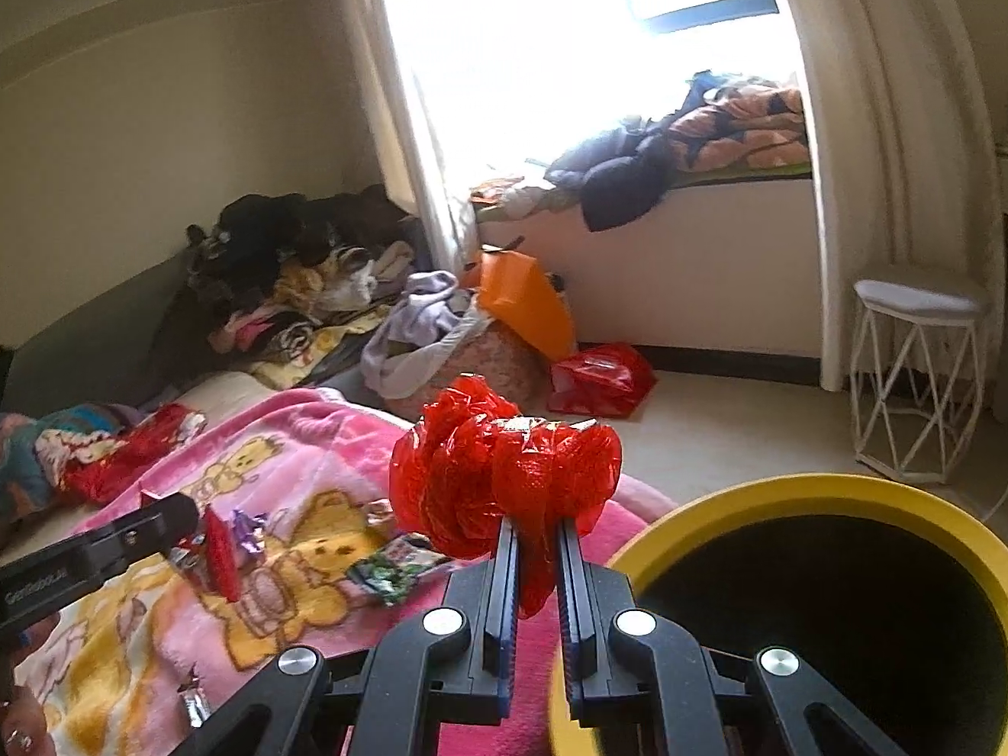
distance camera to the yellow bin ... 25.9 centimetres.
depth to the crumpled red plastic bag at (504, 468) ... 12.6 centimetres.
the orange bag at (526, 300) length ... 42.6 centimetres.
